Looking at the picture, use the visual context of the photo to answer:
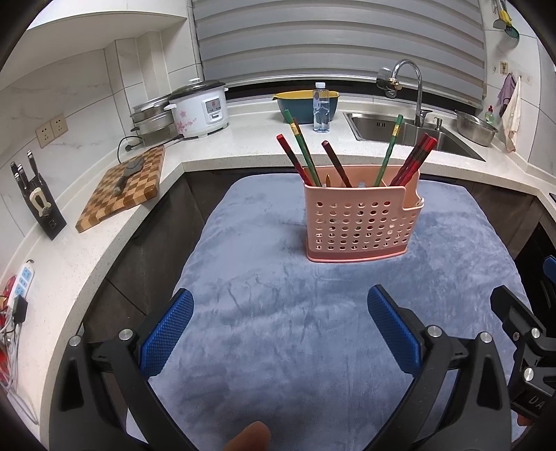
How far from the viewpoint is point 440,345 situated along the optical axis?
0.054 m

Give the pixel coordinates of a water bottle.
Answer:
[321,108]

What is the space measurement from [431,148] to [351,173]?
0.131m

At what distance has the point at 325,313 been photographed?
0.905 ft

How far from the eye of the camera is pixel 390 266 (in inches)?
12.49

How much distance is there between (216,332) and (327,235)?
216 millimetres

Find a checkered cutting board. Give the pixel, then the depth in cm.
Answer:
[139,188], 47.5 cm

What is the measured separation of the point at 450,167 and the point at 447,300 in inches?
18.12

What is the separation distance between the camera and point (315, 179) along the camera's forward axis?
0.296m

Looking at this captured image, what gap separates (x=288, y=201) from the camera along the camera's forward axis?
487mm

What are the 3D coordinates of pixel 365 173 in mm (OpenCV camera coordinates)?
(132, -79, 301)

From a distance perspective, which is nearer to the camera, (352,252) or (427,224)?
(352,252)

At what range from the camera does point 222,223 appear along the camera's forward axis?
45.1cm

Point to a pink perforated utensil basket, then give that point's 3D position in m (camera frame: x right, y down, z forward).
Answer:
(361, 222), at (0.118, -0.004, 0.286)

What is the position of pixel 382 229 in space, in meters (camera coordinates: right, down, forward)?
(0.155, 0.006, 0.294)

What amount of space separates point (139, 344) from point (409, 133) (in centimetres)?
117.9

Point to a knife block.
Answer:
(38, 205)

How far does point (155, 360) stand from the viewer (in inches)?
2.50

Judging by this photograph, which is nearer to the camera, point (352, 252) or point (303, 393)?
point (303, 393)

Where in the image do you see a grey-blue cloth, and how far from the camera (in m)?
[278,312], 0.285 m

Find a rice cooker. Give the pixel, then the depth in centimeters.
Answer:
(198, 108), 70.2 centimeters

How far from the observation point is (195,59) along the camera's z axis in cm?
83.7

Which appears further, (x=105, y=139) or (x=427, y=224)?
(x=105, y=139)
